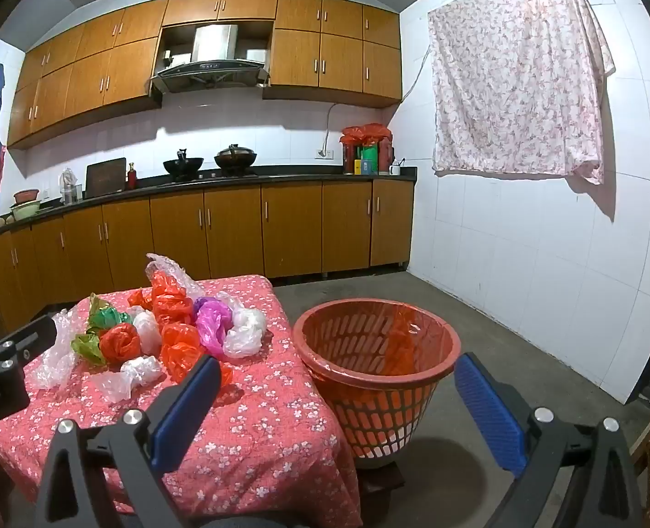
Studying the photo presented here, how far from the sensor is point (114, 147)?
1737 millimetres

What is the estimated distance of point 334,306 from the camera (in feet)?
1.805

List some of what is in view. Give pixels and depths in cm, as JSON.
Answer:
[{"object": "concrete floor", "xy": [500, 332], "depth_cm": 128.8}, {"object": "floral sheet", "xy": [520, 81], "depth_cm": 95.0}, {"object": "red slatted basket", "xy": [378, 360], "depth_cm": 58.3}]

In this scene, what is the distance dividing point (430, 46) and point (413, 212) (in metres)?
1.361

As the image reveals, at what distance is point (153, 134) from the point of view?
183.2 centimetres

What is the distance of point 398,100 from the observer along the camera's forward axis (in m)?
2.040

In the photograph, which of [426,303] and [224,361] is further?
[426,303]

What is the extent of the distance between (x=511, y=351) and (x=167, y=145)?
2.720 metres

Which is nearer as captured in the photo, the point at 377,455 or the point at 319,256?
the point at 377,455

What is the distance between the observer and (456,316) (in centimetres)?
149.6

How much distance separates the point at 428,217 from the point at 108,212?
2230 mm

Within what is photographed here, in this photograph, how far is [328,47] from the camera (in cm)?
172.7

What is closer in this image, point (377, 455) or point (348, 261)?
point (377, 455)

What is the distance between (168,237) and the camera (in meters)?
1.628

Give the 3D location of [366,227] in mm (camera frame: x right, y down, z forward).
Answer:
(301, -271, 2037)

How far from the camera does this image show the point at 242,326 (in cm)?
39.7

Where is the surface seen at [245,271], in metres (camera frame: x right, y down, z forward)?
(-0.542, 0.047, 1.859)

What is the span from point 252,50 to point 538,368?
2.966 m
